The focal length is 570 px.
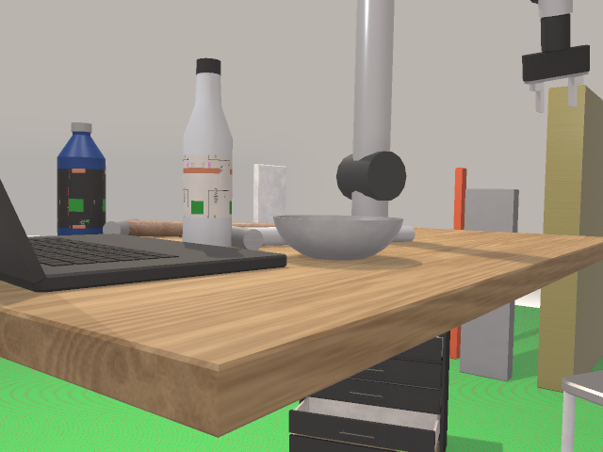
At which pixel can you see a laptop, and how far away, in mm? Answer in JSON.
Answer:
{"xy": [110, 260], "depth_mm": 464}

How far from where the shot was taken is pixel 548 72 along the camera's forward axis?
3.694ft

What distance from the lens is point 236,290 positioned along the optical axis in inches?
15.97

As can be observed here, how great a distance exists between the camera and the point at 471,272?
1.731ft

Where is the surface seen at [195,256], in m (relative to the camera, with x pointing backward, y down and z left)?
(-0.513, 0.028, 0.095)

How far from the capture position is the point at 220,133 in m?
0.677

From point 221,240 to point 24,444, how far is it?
178.8 cm

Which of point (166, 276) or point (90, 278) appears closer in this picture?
point (90, 278)

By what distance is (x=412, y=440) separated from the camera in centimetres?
180.4

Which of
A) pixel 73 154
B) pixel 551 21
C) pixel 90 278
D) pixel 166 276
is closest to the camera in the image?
pixel 90 278

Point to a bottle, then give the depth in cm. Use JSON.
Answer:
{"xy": [80, 185], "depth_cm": 83.9}

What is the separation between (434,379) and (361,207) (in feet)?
3.896

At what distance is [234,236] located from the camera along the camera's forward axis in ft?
2.366

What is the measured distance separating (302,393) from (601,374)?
4.765 ft

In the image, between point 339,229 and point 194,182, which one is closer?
point 339,229

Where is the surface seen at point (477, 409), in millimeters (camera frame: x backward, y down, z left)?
(-2456, 791, -758)

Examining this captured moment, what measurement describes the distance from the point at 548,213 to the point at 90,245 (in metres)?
2.520

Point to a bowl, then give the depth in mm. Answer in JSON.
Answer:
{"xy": [337, 234], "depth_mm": 573}

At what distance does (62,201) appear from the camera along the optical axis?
33.19 inches

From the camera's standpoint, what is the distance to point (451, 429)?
2.231 meters
